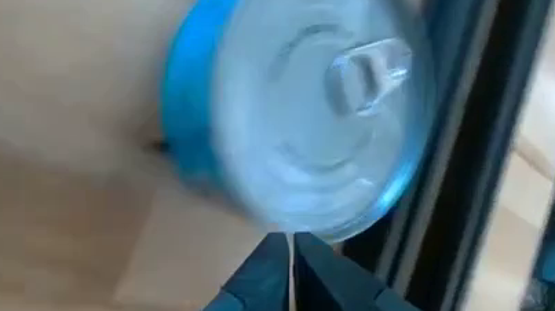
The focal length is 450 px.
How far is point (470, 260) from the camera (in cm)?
23.0
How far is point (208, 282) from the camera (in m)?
0.159
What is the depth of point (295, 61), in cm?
12.7
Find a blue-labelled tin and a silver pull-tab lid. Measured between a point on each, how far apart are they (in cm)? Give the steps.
Blue-labelled tin: at (298, 86), depth ≈ 12.9 cm
Silver pull-tab lid: at (369, 70), depth ≈ 14.7 cm
Difference in the image plane ≈ 2.7 cm
Depth difference = 14.7 - 12.9 = 1.8 cm
Distance = √(difference in the image plane² + depth difference²) = √(2.7² + 1.8²) = 3.2 cm
